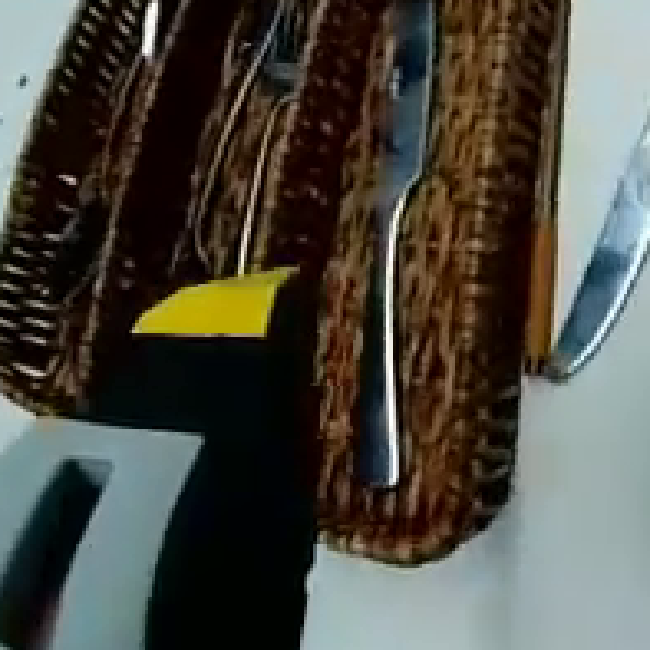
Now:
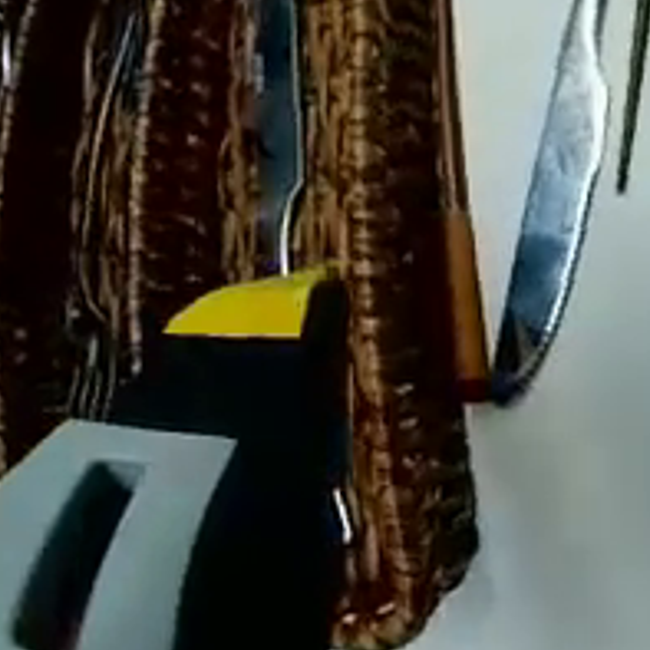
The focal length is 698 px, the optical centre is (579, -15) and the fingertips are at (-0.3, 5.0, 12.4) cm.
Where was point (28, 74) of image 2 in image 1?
[177, 47]
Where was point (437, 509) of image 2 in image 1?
[484, 455]
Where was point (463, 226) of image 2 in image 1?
[550, 230]
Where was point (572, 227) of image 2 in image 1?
[639, 245]
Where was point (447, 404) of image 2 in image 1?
[507, 371]
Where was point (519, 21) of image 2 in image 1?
[621, 75]
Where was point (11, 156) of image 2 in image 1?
[154, 114]
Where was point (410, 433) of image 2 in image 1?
[483, 384]
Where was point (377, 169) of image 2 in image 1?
[497, 171]
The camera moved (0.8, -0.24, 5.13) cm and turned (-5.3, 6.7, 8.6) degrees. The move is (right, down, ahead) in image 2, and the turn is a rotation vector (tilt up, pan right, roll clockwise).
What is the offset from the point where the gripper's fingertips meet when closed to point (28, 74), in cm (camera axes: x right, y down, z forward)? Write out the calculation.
Same point in image 1: (177, 47)
Lens distortion: too large to triangulate
Estimated depth ~ 21.8 cm
Right of the camera ~ -22.6 cm
Down from the camera ~ 3.6 cm
From the fingertips = (right, down, depth) - fingertips = (-22.6, 3.6, 21.8) - (-0.3, 5.0, 12.4) = (-22.3, -1.4, 9.4) cm
Between the fingers? no
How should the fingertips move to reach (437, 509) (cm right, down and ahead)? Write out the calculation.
Same point in image 1: (484, 455)
Lens distortion: too large to triangulate
Estimated depth ~ 14.3 cm
Right of the camera ~ -3.8 cm
Down from the camera ~ 13.8 cm
From the fingertips = (right, down, depth) - fingertips = (-3.8, 13.8, 14.3) - (-0.3, 5.0, 12.4) = (-3.5, 8.8, 1.9) cm
Between the fingers? no
